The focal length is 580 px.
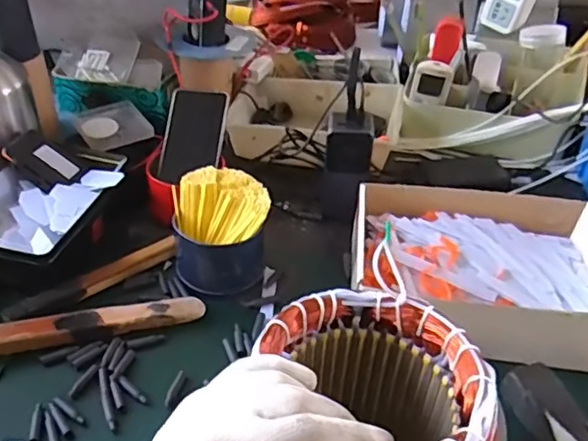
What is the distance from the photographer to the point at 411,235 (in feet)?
2.099

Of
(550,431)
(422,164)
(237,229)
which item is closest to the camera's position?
(550,431)

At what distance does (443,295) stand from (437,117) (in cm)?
38.9

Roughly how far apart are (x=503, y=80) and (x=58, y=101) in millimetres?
704

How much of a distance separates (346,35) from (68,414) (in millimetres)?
972

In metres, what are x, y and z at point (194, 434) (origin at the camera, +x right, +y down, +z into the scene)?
(-0.050, 0.107, 0.283)

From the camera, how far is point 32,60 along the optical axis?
0.796 m

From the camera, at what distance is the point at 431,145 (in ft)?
2.928

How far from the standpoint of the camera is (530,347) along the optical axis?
0.551 metres

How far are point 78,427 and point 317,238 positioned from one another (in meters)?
0.383

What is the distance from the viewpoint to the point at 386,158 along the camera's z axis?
32.65 inches

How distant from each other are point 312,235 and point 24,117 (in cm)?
42.3

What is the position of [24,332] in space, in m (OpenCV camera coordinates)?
(-0.269, 0.111, 0.543)

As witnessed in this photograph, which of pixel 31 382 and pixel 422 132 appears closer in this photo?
pixel 31 382

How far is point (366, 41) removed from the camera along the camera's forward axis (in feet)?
4.318

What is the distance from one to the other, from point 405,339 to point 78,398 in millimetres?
306

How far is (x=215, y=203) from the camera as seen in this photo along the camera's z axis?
62.5 cm

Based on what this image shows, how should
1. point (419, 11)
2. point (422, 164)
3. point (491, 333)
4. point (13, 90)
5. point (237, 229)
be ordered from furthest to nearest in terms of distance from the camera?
point (419, 11) > point (422, 164) > point (13, 90) > point (237, 229) > point (491, 333)

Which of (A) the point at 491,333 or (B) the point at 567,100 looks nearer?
(A) the point at 491,333

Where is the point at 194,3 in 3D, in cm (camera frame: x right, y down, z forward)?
(-15.0, -32.1, 85.0)

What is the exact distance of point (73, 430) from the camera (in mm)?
485

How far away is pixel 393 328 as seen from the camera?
40.1 cm

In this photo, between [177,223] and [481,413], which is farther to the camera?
[177,223]
